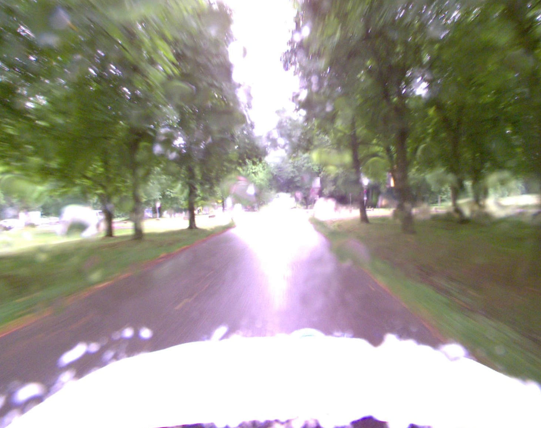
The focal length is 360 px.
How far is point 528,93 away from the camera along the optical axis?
7.46m

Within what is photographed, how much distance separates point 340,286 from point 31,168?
59.4 ft

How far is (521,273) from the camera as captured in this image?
7.30 meters

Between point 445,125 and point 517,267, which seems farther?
point 445,125

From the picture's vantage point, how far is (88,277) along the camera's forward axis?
8387mm

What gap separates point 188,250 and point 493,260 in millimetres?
9380

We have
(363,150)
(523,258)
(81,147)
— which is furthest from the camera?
(363,150)

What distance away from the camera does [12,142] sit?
15287 mm

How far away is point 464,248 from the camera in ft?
35.5

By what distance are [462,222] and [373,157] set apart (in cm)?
1774

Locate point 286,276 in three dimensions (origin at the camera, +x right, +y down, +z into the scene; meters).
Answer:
(0.34, 1.26, 7.43)

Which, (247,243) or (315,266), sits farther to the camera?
(247,243)

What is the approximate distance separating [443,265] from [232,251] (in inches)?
245

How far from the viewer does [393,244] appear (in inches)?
558

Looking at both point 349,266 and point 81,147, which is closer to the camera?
point 349,266

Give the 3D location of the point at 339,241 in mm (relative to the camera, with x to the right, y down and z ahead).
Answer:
(2815, 1099, 14478)

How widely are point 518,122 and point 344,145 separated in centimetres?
1053

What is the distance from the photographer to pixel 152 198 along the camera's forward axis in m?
58.1

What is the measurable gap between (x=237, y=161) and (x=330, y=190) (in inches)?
1687

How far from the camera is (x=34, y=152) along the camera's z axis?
646 inches

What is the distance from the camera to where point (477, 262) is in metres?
8.86

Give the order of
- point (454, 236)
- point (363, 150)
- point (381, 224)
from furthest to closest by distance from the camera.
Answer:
1. point (363, 150)
2. point (381, 224)
3. point (454, 236)

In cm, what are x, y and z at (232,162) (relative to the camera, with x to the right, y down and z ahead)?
(-293, -401, 2797)
